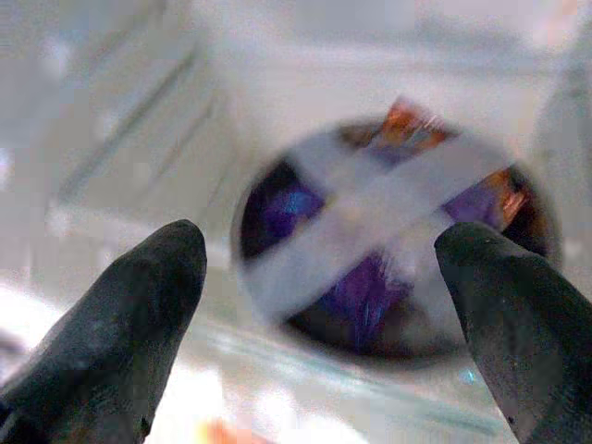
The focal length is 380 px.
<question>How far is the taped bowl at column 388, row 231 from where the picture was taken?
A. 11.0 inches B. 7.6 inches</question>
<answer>B</answer>
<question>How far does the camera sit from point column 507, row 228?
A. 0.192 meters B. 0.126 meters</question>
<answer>A</answer>
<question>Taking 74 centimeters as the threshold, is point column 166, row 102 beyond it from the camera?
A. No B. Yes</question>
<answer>A</answer>
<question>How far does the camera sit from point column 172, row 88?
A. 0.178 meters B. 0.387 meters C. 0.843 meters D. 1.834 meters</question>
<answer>B</answer>
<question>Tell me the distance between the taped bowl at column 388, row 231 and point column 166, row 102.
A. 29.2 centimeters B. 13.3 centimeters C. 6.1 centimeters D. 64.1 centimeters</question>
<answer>A</answer>
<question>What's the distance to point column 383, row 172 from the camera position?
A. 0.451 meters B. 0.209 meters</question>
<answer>B</answer>
